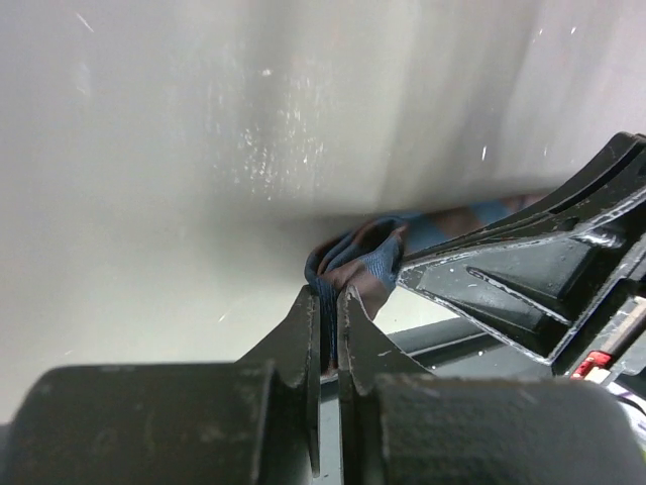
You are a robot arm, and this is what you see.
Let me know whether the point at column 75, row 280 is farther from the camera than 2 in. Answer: Yes.
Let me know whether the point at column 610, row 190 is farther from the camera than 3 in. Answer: Yes.
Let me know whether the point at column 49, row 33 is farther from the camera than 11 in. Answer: No.
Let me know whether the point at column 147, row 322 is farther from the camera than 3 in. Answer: Yes.
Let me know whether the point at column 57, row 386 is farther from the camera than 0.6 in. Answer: Yes.
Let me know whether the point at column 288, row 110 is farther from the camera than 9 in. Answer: No.
